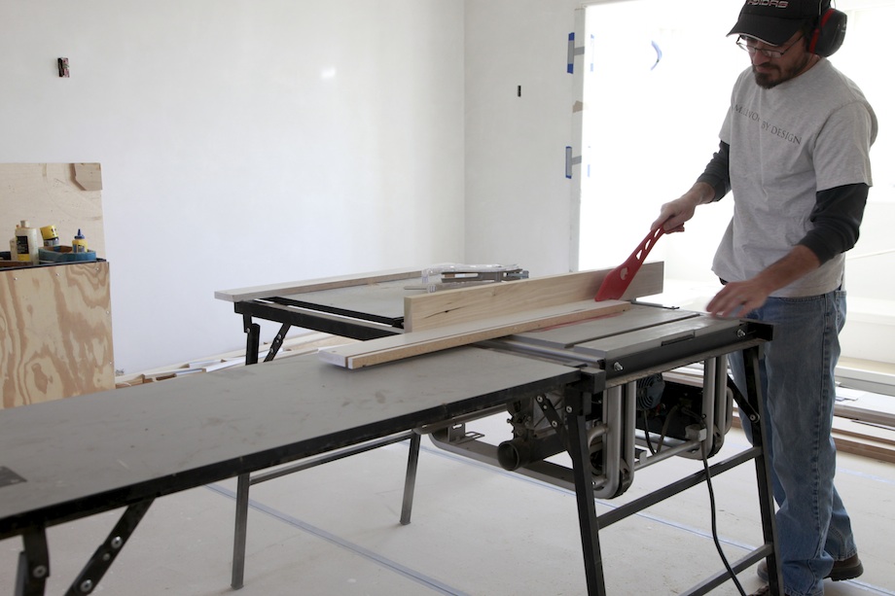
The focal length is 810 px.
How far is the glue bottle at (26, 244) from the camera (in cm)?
314.8
